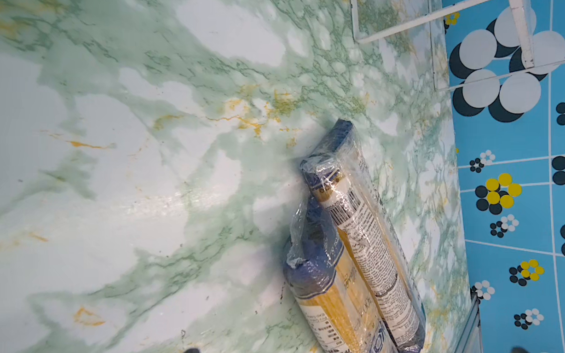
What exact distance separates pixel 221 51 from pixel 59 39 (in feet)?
0.27

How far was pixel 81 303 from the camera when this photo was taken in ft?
0.52

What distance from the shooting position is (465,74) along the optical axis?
0.63m

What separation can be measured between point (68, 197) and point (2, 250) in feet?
0.09

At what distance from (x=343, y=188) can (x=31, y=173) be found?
0.18 meters

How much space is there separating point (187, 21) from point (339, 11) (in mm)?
180

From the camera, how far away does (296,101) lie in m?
0.27

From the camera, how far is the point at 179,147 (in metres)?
0.19

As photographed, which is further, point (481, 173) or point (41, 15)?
point (481, 173)

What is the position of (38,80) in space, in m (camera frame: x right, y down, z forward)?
(-0.097, -0.036, 0.155)

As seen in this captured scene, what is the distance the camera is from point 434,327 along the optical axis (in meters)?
0.46

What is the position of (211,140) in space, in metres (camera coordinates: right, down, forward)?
(-0.041, -0.021, 0.208)

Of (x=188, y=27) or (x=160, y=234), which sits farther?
(x=188, y=27)

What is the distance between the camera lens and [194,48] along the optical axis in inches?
8.07

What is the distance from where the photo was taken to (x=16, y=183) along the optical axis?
0.485ft

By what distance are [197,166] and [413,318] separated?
0.28 meters

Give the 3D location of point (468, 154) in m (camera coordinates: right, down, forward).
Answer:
(0.432, -0.048, 0.647)

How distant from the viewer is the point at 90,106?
0.546 ft

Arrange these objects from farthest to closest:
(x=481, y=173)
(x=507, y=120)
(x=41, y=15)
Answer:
(x=481, y=173) > (x=507, y=120) > (x=41, y=15)

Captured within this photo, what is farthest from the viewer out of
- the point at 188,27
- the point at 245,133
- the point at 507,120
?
the point at 507,120

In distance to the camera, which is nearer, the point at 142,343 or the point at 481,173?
the point at 142,343

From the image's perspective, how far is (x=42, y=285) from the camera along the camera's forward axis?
150 millimetres

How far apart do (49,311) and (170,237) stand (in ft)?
0.17
